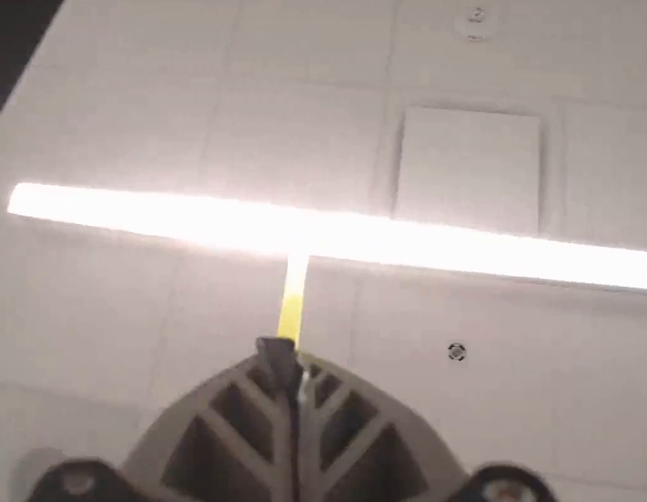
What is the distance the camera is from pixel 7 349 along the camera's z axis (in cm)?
197.5

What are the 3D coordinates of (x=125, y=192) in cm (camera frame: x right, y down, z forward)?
(-69.2, -20.1, 210.2)

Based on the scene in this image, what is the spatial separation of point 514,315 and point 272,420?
1856 millimetres

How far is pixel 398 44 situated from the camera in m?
2.17

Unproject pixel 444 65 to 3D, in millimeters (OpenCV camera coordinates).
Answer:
(433, -653, 2133)

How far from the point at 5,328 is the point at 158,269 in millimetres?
568

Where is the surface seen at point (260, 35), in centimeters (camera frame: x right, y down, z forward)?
(-23.6, -81.5, 224.7)

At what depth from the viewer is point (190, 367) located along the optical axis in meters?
1.89

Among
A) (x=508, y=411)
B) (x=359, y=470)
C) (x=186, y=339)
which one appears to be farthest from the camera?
(x=186, y=339)

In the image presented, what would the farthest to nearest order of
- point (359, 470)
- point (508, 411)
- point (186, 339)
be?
point (186, 339)
point (508, 411)
point (359, 470)

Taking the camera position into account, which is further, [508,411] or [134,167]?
[134,167]

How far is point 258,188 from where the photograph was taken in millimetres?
2057

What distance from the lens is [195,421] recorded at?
9.5 centimetres

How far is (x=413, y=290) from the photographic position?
1903 mm

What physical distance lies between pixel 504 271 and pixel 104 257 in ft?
4.21

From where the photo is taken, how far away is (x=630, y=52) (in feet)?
6.83

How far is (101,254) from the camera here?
2039 mm

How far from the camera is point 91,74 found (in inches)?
89.44

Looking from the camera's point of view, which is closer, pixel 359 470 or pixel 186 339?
pixel 359 470

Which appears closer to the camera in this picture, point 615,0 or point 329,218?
point 329,218

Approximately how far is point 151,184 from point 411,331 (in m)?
1.01

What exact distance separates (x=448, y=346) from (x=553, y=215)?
0.54 metres

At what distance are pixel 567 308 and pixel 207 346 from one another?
3.598 feet
